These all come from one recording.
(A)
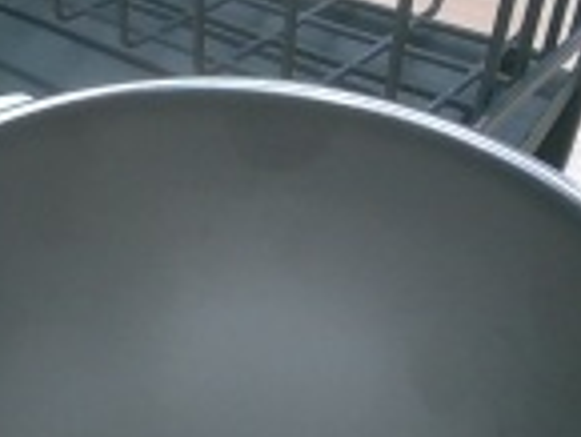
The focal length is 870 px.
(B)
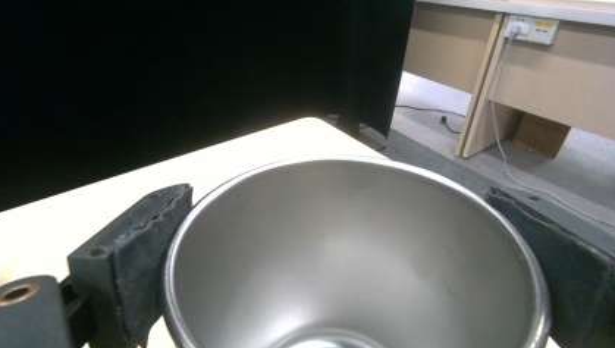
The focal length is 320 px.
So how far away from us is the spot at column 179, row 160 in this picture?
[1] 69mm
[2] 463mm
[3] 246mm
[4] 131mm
[2]
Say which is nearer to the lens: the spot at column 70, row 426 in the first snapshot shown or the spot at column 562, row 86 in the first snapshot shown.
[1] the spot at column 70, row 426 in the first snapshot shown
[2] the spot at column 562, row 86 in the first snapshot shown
[1]
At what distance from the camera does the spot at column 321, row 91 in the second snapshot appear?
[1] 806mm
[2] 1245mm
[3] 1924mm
[2]
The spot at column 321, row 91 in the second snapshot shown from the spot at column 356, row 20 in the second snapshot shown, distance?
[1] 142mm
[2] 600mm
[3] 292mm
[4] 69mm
[3]
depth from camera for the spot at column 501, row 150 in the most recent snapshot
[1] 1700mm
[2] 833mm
[1]
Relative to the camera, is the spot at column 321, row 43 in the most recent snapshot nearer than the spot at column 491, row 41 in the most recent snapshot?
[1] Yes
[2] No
[1]
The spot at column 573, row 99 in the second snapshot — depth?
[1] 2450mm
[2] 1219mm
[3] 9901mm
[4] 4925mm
[2]
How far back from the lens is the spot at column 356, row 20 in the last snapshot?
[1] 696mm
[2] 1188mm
[2]
